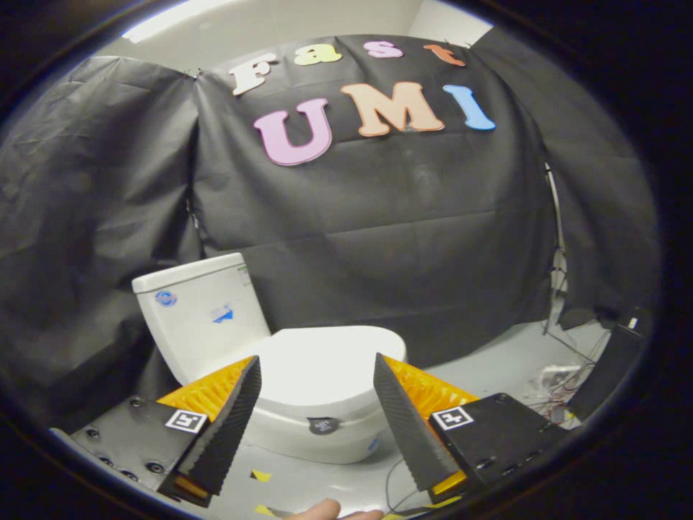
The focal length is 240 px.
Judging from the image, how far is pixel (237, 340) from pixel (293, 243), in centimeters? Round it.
~42 cm

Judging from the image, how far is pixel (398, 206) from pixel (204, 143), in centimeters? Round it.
~86 cm

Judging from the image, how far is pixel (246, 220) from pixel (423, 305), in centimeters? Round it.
~74 cm

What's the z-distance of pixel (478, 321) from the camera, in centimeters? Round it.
Depth: 79 cm.

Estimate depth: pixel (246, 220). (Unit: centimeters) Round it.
The camera is 82 cm from pixel (246, 220).

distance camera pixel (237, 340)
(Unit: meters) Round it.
Pixel (237, 340) sits about 0.54 m away.

